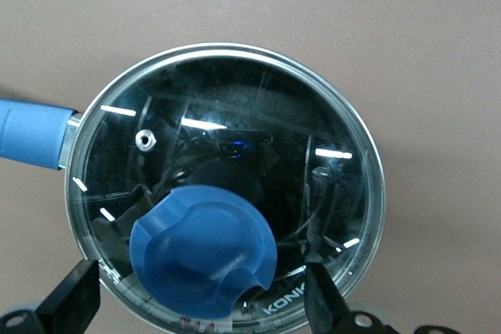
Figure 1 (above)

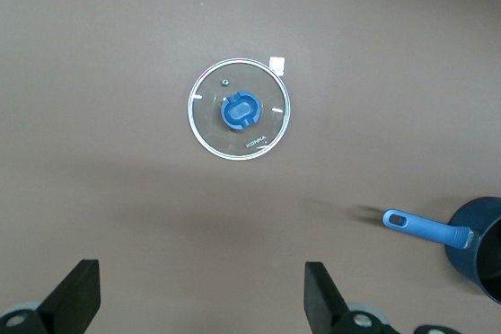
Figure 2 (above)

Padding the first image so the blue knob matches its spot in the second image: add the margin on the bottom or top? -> bottom
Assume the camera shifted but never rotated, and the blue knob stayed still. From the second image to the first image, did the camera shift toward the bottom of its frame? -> no
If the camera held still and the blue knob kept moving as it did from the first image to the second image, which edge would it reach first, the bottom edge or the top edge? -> the top edge
